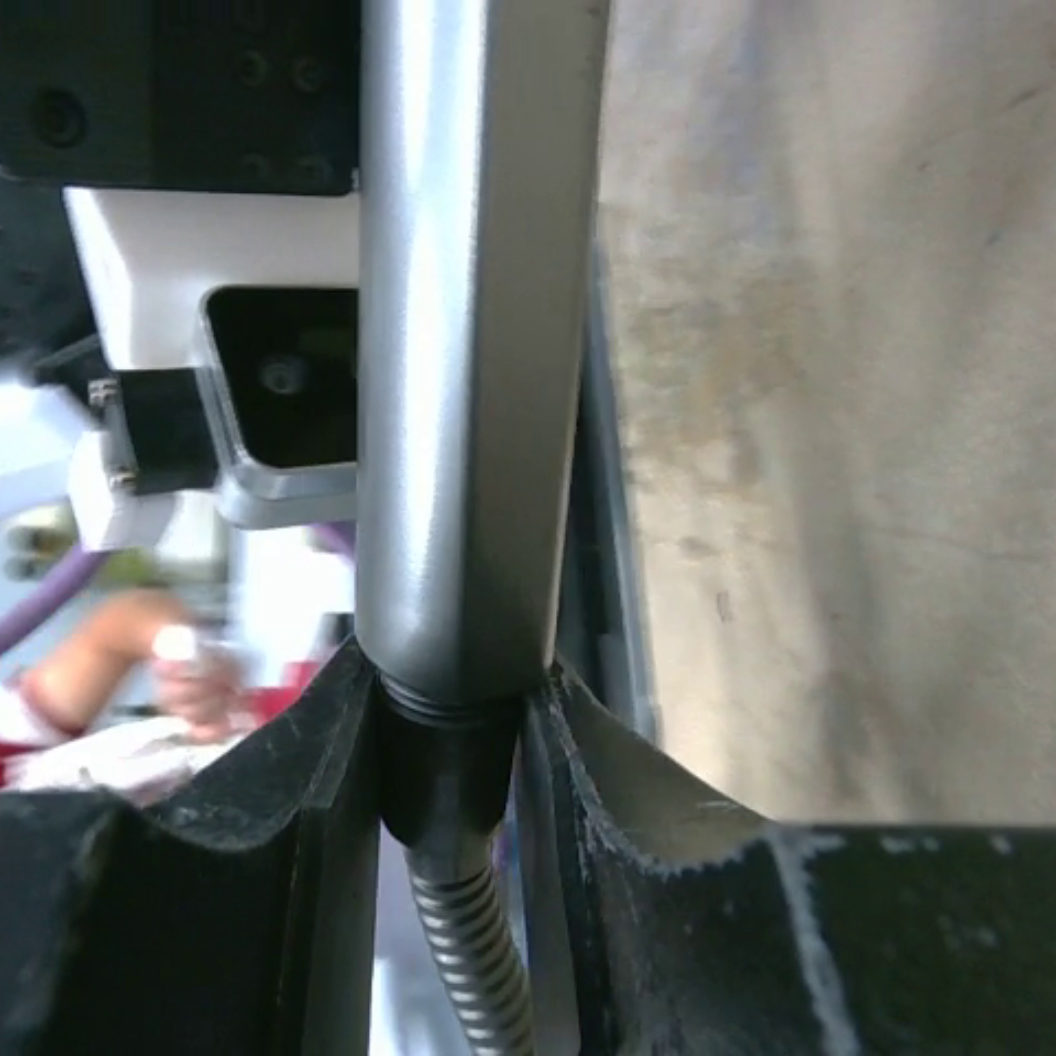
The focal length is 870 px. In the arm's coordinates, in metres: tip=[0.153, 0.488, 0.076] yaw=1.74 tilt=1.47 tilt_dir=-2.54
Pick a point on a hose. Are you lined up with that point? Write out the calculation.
Hose: at (73, 573)
Where the gripper would land if lowered straight down: (777, 656)
Gap right in the image ≈ -0.057 m
Gap up in the image ≈ 0.021 m
Image right, in the arm's axes = (cos(yaw), sin(yaw)) = (cos(1.74), sin(1.74)) = (-0.168, 0.986)
Image up, in the arm's axes = (-sin(yaw), cos(yaw)) = (-0.986, -0.168)
Move = gap right × image right + gap up × image up = -0.057 × (-0.168, 0.986) + 0.021 × (-0.986, -0.168) = (-0.011, -0.060) m
New position = tip + move = (0.153, 0.488) + (-0.011, -0.060) = (0.142, 0.428) m
Length of the move = √((-0.011)² + (-0.060)²) = 0.061 m
Lined up (within 0.02 m)? 0.061 ≥ 0.02, so no
